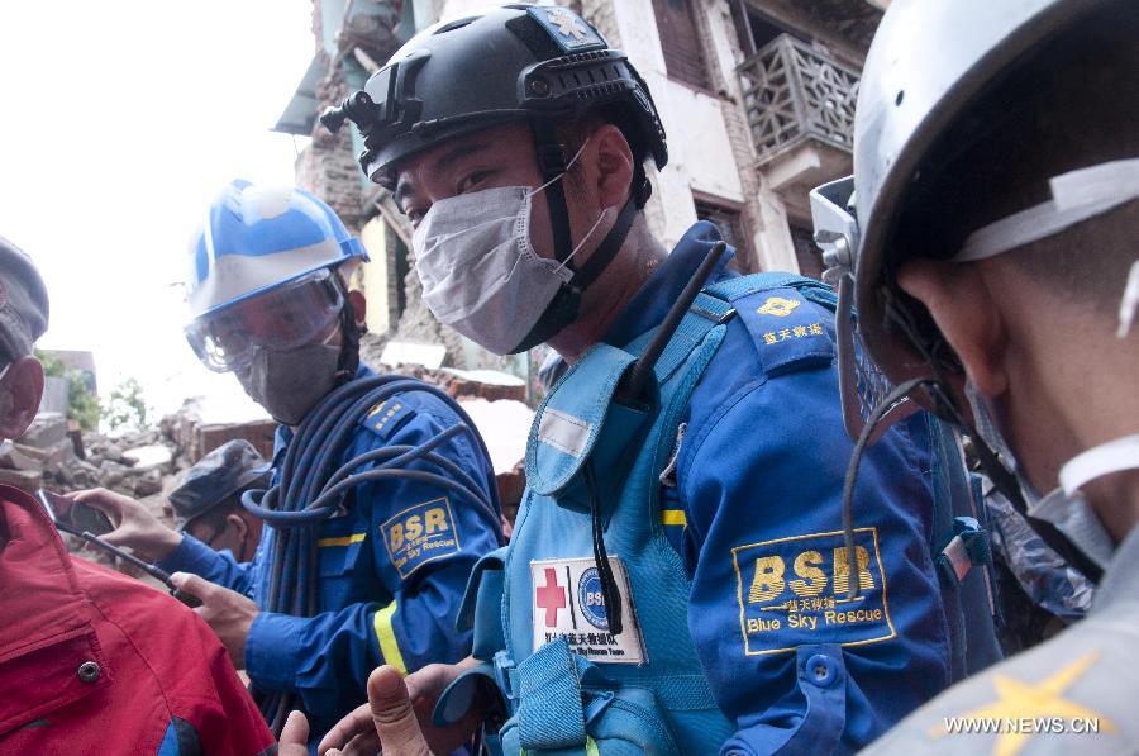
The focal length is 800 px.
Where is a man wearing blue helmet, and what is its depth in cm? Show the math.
Location: (332, 470)
Edges: (267, 189), (362, 698)
Apparent size = sqrt((362 - 267)**2 + (698 - 189)**2) = 518 px
Real size ~ 54.9 cm
Depth = focal length * real size / apparent size = 800 * 54.9 / 518 = 84.8 cm
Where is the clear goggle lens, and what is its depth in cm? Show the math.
Location: (268, 322)
Edges: (194, 351), (342, 294)
Apparent size = sqrt((342 - 194)**2 + (351 - 294)**2) = 159 px
Real size ~ 18.9 cm
Depth = focal length * real size / apparent size = 800 * 18.9 / 159 = 95.1 cm
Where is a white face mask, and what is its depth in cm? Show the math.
Location: (487, 264)
Edges: (482, 190), (497, 352)
Apparent size = sqrt((497 - 482)**2 + (352 - 190)**2) = 163 px
Real size ~ 13.4 cm
Depth = focal length * real size / apparent size = 800 * 13.4 / 163 = 65.8 cm
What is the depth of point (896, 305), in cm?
43.0
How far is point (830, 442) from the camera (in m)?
0.450
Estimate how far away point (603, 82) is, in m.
0.663
